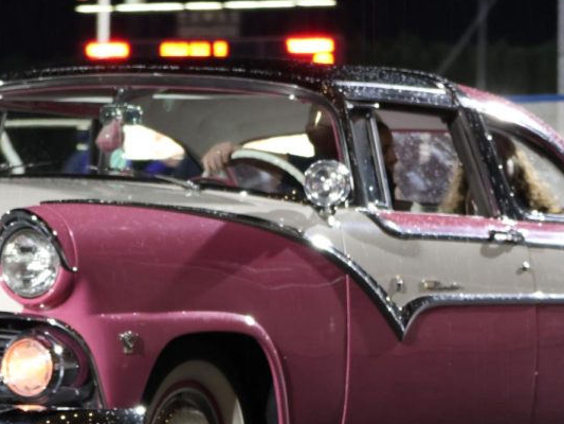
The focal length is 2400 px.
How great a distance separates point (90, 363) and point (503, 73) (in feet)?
123

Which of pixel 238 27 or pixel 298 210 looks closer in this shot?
pixel 298 210

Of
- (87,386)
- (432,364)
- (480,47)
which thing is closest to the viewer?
(87,386)

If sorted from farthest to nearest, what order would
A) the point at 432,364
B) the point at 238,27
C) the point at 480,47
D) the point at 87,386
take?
the point at 480,47 > the point at 238,27 > the point at 432,364 > the point at 87,386

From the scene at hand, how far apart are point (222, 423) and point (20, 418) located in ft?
2.89

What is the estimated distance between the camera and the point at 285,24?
25.9 metres

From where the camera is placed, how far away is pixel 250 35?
884 inches

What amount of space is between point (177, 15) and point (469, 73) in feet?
70.8

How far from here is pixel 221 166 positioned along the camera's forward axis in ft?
25.5

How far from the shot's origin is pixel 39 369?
6443mm

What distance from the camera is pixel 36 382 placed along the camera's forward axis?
6.44 m

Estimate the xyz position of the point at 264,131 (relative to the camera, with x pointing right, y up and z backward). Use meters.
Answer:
(-0.06, 0.26, -7.81)

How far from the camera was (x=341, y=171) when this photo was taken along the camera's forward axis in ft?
23.9

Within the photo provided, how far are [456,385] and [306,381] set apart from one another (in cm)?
77

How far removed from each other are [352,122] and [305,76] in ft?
0.72

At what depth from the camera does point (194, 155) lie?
7866 millimetres

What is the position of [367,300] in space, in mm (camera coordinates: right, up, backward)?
(264, -272, -7421)

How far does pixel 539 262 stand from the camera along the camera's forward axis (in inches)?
325

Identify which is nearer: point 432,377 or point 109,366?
point 109,366

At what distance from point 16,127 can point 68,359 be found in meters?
2.30

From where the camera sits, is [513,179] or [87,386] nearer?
[87,386]

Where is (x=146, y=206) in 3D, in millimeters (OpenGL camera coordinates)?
(-383, 17, -6793)

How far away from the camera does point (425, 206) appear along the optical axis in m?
8.05
